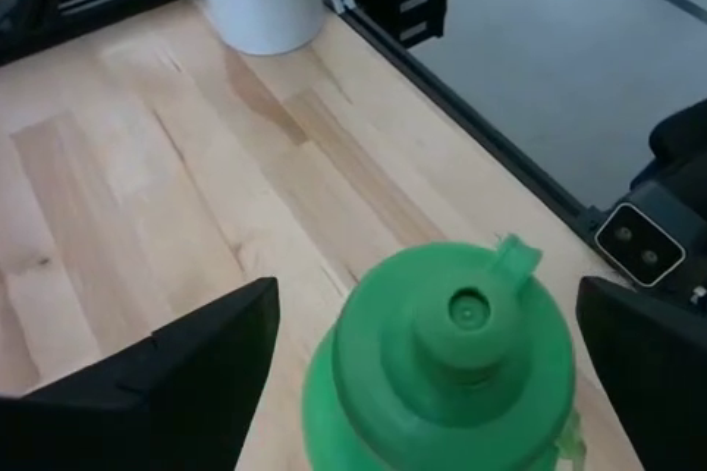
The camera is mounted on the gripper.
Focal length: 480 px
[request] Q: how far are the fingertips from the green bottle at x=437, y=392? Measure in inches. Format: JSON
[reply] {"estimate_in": 1.3}
